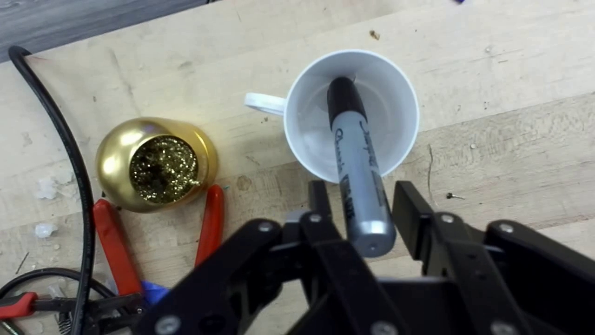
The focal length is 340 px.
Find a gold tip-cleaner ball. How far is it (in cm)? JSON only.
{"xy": [155, 163], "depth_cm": 22.2}
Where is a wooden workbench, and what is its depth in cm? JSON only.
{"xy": [493, 153], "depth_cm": 25.8}
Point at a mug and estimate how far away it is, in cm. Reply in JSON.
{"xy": [304, 135], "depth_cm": 20.4}
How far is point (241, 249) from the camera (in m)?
0.106
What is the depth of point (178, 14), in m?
0.270
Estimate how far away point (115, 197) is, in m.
0.221
